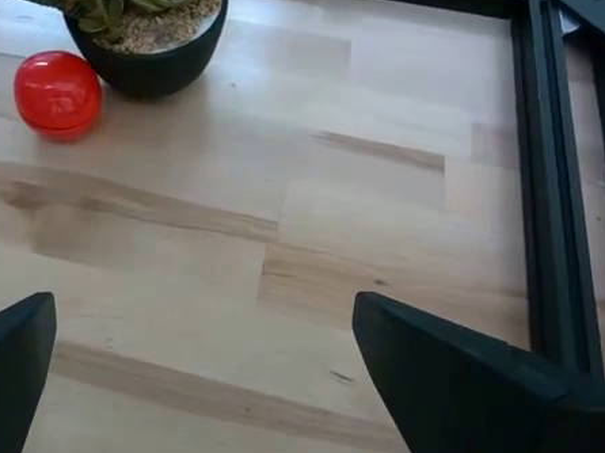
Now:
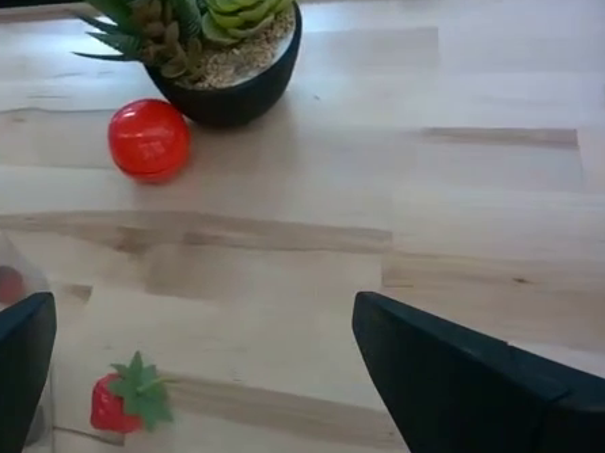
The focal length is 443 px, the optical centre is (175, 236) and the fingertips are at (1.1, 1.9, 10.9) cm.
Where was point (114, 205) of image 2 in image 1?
[12, 157]
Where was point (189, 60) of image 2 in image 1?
[109, 18]
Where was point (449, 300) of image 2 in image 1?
[320, 293]
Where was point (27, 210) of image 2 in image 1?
out of view
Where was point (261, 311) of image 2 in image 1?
[146, 283]
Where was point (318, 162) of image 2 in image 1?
[225, 147]
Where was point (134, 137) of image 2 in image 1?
[43, 89]
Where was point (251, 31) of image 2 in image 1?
[176, 2]
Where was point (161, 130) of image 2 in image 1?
[73, 87]
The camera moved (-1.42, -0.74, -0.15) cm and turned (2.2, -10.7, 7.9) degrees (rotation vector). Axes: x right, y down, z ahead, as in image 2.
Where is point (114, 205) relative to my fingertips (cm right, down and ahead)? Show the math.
In image 1: (12, 157)
Lens distortion: small, but the shift is too small to rely on once the turn is undone
Estimated depth ≈ 31.1 cm
Right of the camera = (x - centre x) × depth / focal length = (114 - 175) × 31.1 / 443 = -4.3 cm
Down from the camera = (y - centre y) × depth / focal length = (205 - 236) × 31.1 / 443 = -2.2 cm
From the fingertips = (right, down, depth) - fingertips = (-4.3, -2.2, 31.1) - (1.1, 1.9, 10.9) = (-5.4, -4.1, 20.2) cm
Is that point where the fingertips would close? no
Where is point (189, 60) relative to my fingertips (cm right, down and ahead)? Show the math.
In image 1: (109, 18)
Lens distortion: small
With the camera's turn undone = (109, 18) rotated by (-2.2, 10.7, -7.9) degrees = (165, 47)
Disparity in x = 165 - 189 = -24 px
Pixels from centre = 165 - 175 = -10 px
Depth = (focal length × move right - pixels from centre × move ahead) / disparity = (443 × (-1.42) - (-10) × (-0.15)) / (-24) = (-629.06 - 1.5) / (-24) = -630.56 / (-24) = 26.3 cm
Right of the camera = (x - centre x) × depth / focal length = (189 - 175) × 26.3 / 443 = 0.8 cm
Down from the camera = (y - centre y) × depth / focal length = (60 - 236) × 26.3 / 443 = -10.4 cm
From the fingertips = (right, down, depth) - fingertips = (0.8, -10.4, 26.3) - (1.1, 1.9, 10.9) = (-0.3, -12.3, 15.4) cm
Is that point where the fingertips would close? no
